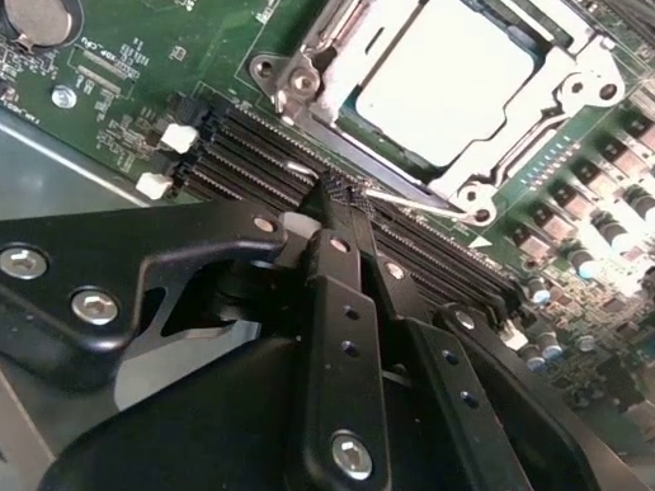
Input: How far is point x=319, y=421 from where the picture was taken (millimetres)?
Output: 65
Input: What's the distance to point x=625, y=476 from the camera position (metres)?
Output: 0.09
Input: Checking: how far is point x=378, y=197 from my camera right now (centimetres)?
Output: 18
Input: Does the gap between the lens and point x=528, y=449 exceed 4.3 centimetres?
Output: Yep
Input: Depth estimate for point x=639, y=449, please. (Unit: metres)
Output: 0.21
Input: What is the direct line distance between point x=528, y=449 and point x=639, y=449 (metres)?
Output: 0.15
